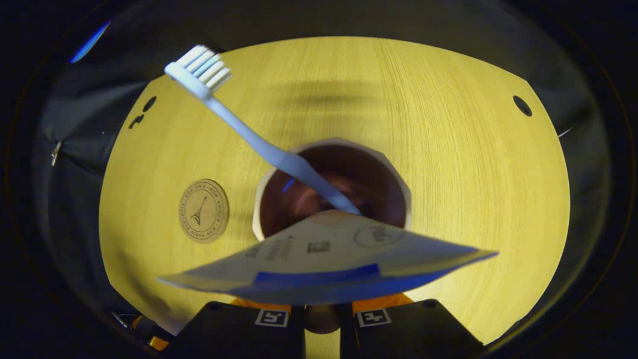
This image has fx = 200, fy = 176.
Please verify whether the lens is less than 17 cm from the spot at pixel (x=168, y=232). no
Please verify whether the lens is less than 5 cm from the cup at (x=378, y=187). no
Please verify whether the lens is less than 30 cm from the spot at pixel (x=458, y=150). yes
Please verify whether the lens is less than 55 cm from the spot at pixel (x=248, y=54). yes
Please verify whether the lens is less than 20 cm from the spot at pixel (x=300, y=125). no
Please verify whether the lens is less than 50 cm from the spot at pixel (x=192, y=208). yes
